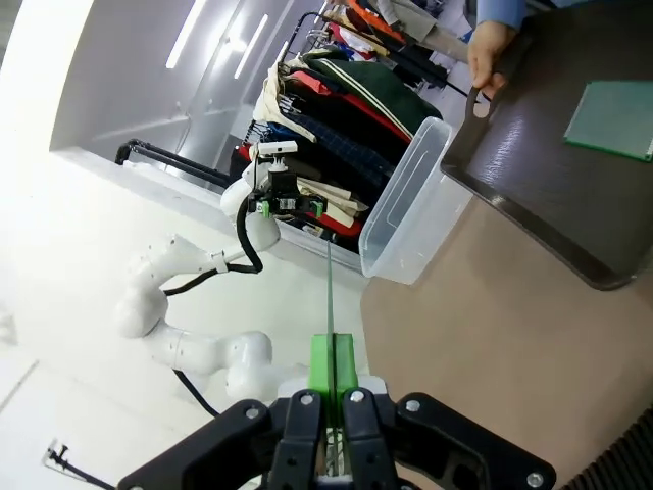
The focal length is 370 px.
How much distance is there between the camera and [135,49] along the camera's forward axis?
2086 mm

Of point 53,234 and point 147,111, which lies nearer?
point 53,234

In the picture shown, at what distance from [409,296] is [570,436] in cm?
48.3

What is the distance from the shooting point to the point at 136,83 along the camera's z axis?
238.8cm

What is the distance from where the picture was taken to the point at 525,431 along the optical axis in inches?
12.36

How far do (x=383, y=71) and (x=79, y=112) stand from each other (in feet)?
6.053

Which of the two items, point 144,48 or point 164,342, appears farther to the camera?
point 144,48

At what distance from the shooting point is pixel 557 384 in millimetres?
306

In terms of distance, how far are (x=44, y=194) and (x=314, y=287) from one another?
179.3 cm

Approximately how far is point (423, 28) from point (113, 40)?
7.665 ft

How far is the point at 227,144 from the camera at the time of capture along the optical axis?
6.380 m

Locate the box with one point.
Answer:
(409, 205)

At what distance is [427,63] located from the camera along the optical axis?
2994 millimetres

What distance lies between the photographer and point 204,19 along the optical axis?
290.5 centimetres

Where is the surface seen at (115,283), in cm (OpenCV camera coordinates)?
(-130.3, 19.0, 201.6)

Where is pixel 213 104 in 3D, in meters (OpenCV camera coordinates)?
(-1.572, -2.055, 4.682)

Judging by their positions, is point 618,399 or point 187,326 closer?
point 618,399

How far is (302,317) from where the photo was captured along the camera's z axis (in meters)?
2.075
